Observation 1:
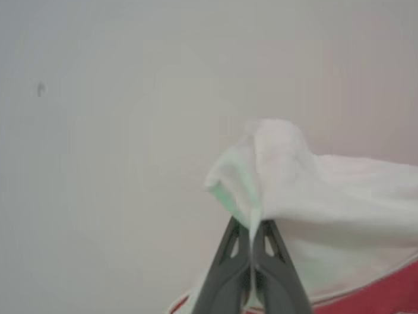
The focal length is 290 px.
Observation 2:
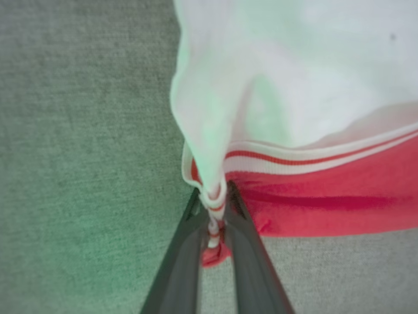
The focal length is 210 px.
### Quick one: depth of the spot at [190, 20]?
7.0 cm

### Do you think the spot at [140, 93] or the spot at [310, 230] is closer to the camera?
the spot at [140, 93]

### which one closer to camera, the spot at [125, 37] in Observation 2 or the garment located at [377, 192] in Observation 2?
the spot at [125, 37] in Observation 2

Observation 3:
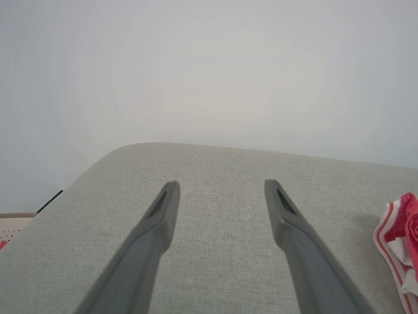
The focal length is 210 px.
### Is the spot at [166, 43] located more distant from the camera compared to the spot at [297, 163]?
yep

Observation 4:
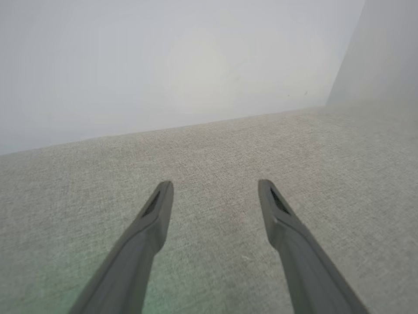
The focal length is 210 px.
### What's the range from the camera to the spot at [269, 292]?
10.9 cm

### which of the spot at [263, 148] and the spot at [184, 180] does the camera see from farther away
the spot at [263, 148]

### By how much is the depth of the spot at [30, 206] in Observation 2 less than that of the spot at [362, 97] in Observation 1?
22.2 cm

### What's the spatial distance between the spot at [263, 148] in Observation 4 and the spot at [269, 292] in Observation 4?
12.7 cm

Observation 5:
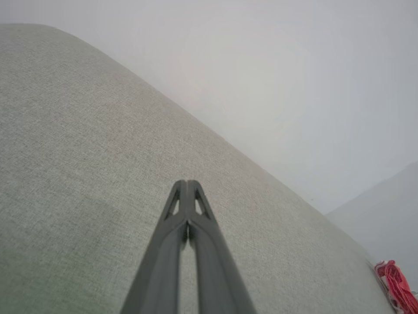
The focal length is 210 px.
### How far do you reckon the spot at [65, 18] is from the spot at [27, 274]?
57.3 cm

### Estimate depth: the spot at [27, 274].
12.6 cm

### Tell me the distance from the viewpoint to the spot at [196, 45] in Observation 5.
51.2 cm

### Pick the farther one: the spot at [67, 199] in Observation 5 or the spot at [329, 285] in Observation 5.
the spot at [329, 285] in Observation 5

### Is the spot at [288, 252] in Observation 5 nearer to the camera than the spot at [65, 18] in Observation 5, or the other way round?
the spot at [288, 252] in Observation 5

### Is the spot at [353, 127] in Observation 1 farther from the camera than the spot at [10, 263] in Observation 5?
yep

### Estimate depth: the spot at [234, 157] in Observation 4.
19.7 cm

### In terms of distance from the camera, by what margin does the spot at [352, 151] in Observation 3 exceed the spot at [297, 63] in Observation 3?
9.6 cm

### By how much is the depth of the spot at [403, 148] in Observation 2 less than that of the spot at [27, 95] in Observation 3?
51.6 cm

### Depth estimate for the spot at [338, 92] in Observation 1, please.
31.5 cm

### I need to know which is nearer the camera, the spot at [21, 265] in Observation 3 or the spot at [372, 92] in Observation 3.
the spot at [21, 265] in Observation 3

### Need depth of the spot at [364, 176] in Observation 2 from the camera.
9.5 cm

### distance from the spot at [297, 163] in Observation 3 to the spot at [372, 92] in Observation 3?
33.4 cm

